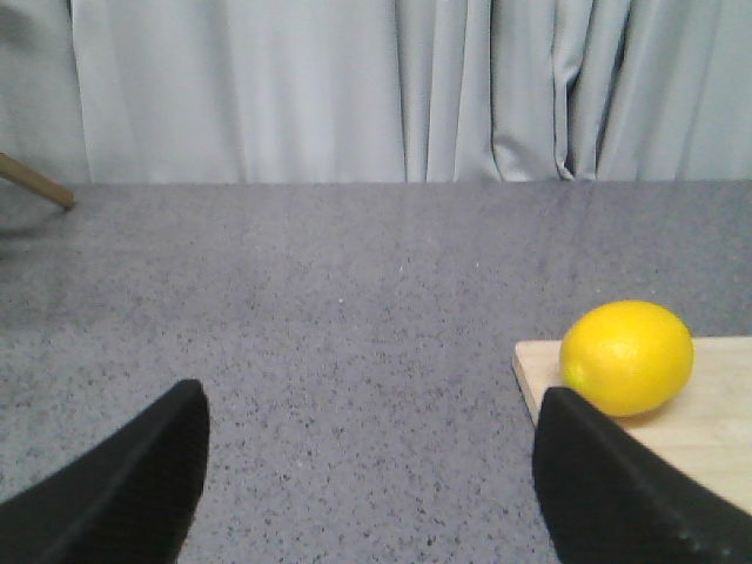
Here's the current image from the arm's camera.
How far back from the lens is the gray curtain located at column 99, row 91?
63.5cm

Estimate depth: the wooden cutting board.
34.6cm

